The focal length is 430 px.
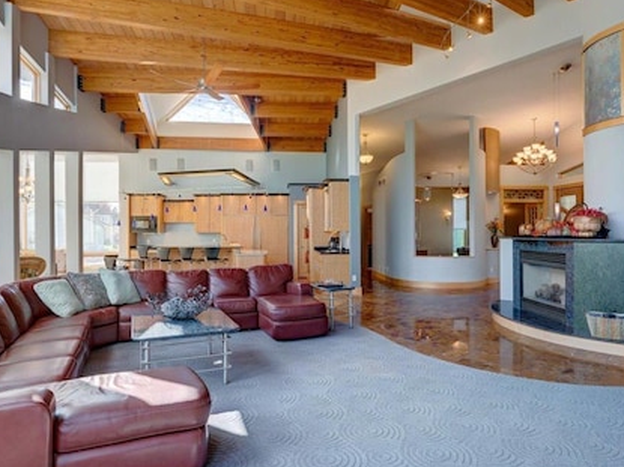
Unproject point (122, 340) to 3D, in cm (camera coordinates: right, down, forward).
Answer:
(-217, 123, 500)

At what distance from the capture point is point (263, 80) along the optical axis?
7.96m

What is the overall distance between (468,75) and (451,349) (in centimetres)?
405

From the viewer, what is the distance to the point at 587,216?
4716 mm

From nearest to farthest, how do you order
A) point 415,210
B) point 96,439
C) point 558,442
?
1. point 96,439
2. point 558,442
3. point 415,210

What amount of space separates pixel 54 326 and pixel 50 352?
0.96 m

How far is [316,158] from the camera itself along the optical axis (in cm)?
1175

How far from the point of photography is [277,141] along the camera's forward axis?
1162 cm

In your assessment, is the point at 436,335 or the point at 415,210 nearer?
the point at 436,335

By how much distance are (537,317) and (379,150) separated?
7.39 meters

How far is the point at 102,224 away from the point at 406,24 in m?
10.3

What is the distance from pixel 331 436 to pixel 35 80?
676 centimetres

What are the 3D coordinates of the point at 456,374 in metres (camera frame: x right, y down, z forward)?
(1.29, 1.26, 3.81)

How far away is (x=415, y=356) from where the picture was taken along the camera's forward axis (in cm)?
436

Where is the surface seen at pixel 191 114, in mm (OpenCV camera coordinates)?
(-3129, -3107, 11258)

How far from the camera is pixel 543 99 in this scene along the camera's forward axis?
7.92 m

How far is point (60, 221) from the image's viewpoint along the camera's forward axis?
1207cm

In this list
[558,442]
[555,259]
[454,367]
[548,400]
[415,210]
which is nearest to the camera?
[558,442]

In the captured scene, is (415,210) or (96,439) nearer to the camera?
(96,439)

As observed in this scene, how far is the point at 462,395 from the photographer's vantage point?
3328mm

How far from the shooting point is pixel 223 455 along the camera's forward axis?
8.14ft

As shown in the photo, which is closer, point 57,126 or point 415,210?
point 57,126

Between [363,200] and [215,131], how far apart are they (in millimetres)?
4968
